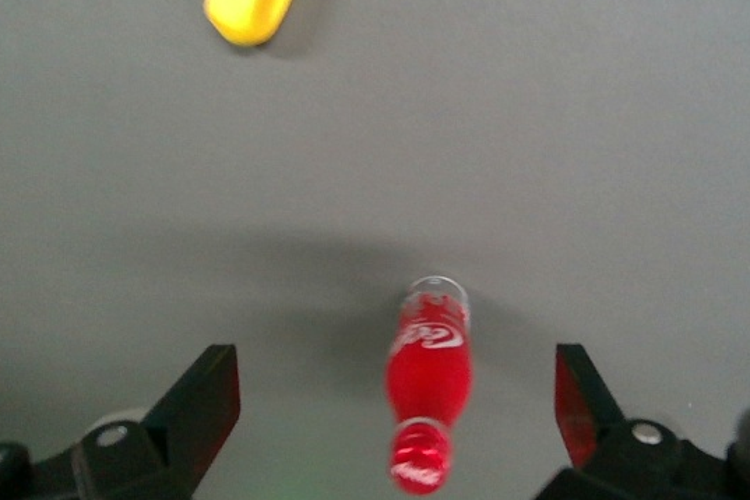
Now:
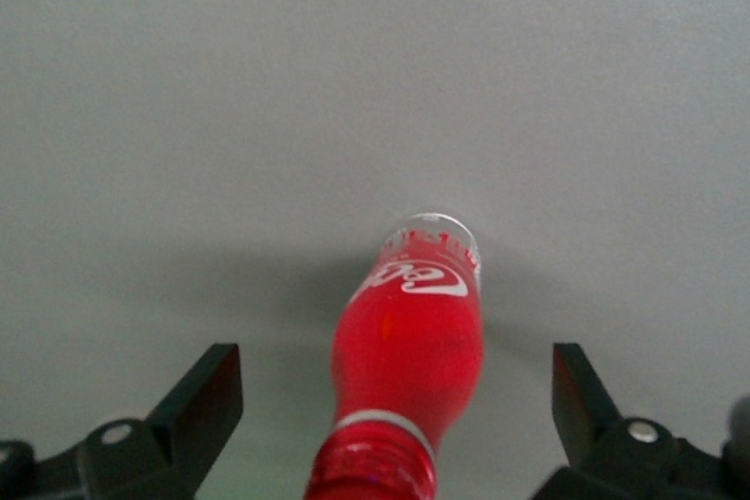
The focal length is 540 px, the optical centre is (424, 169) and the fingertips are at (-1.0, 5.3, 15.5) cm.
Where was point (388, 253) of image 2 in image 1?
[409, 314]
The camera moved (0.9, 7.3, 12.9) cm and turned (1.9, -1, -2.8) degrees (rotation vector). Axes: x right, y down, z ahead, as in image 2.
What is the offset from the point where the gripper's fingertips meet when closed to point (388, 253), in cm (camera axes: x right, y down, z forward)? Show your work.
Same point in image 1: (409, 314)
Lens distortion: small
With the camera's turn undone = (409, 314) rotated by (-1.9, 1, 2.8) degrees = (411, 333)
Parallax in y = 333 - 253 = 80 px
Pixels from centre = 333 - 169 = 164 px
Depth = (focal length * move down - pixels from centre * move ahead) / parallax = (540 * 7.3 - 164 * 12.9) / 80 = (3942 - 2115.6) / 80 = 1826.4 / 80 = 22.8 cm
Right of the camera = (x - centre x) * depth / focal length = (388 - 424) * 22.8 / 540 = -1.5 cm
Down from the camera = (y - centre y) * depth / focal length = (253 - 169) * 22.8 / 540 = 3.5 cm
Offset = (right, down, depth) - fingertips = (-1.5, 3.5, 22.8) - (-1.0, 5.3, 15.5) = (-0.5, -1.8, 7.3) cm
Would the fingertips close on that exact spot? no
